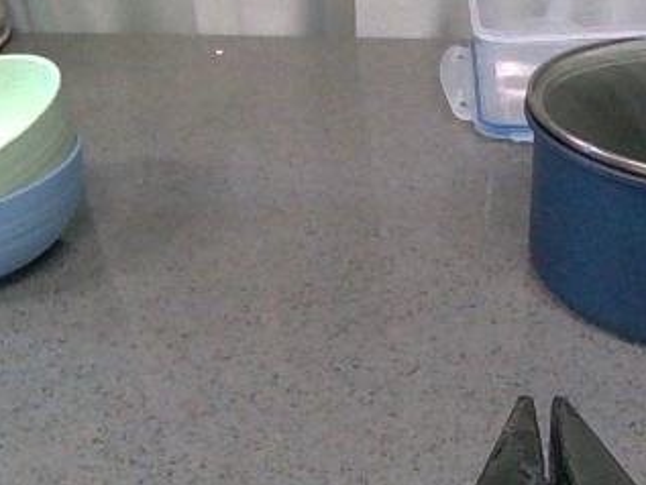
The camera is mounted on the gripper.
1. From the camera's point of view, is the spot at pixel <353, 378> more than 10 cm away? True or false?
true
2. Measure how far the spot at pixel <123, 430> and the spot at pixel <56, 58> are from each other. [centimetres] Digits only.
49.6
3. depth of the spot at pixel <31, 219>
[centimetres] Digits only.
39.9
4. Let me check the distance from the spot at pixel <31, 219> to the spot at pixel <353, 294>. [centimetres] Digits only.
15.2
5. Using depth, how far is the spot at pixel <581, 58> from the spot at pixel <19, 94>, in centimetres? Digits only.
29.4
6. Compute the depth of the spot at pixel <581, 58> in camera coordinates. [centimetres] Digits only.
38.7
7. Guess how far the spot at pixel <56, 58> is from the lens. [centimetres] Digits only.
74.0
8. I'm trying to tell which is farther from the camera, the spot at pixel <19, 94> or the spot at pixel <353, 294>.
spot at pixel <19, 94>
